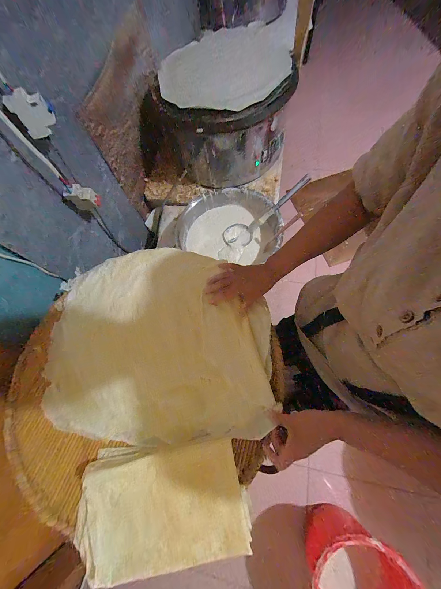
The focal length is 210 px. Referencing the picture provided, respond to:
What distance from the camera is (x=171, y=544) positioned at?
1.201 ft

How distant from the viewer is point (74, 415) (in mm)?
461

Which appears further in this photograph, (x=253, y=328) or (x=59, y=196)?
(x=59, y=196)

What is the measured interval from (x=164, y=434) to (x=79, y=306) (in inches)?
14.71

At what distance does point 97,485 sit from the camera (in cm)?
39.4

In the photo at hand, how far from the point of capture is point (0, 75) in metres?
0.446

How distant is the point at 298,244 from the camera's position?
0.477 metres

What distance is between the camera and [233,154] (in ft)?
2.767

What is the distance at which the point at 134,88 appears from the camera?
738mm

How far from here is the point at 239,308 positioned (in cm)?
53.4

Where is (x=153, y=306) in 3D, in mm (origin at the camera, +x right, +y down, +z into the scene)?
(-169, 29, 543)

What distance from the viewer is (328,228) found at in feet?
1.421

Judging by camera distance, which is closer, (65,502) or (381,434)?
(381,434)

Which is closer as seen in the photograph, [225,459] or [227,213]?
[225,459]

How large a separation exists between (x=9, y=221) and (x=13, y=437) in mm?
494

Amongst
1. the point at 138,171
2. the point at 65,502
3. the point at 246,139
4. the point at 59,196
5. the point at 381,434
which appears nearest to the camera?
the point at 381,434

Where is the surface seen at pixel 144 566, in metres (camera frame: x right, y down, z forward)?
(-0.130, 0.464, 0.366)

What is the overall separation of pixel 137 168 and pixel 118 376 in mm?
840

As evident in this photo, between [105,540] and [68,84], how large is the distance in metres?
0.991

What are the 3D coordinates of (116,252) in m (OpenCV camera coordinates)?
(-0.415, -0.169, 0.855)

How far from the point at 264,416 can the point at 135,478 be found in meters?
0.266

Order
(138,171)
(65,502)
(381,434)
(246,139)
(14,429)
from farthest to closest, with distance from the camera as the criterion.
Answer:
(138,171), (246,139), (14,429), (65,502), (381,434)

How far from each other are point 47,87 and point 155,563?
1035 millimetres
